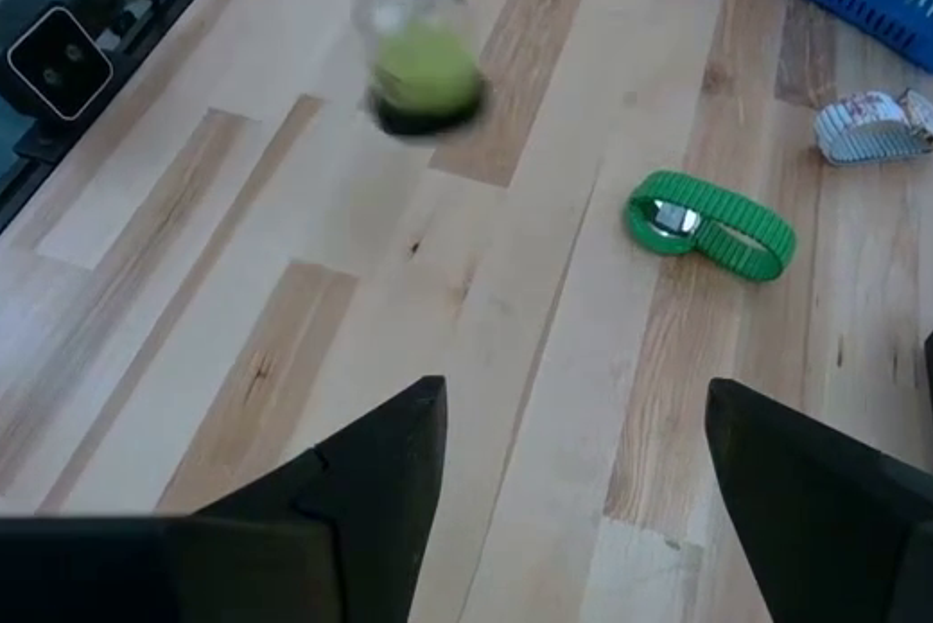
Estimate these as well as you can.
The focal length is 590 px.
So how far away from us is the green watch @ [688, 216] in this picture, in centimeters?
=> About 29.5 centimeters.
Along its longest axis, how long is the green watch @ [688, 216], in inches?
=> I make the green watch @ [688, 216] about 3.2 inches.
